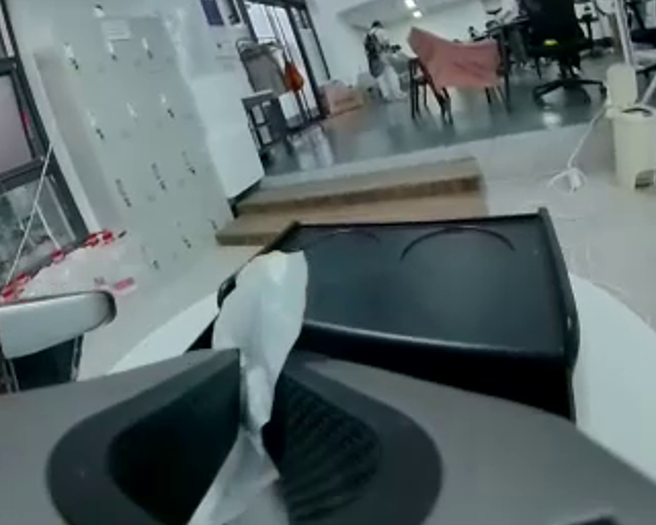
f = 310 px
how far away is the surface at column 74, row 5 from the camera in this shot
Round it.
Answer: The range from the camera to the surface at column 74, row 5 is 1.28m.
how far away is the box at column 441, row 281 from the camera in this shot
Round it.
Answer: The range from the camera to the box at column 441, row 281 is 0.23m.
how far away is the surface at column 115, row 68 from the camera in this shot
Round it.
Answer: The range from the camera to the surface at column 115, row 68 is 1.37m.
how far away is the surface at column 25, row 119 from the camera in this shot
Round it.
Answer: The range from the camera to the surface at column 25, row 119 is 1.42m.
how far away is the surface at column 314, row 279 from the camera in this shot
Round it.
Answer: The range from the camera to the surface at column 314, row 279 is 0.27m.
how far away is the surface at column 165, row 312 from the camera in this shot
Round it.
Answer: The range from the camera to the surface at column 165, row 312 is 1.63m.
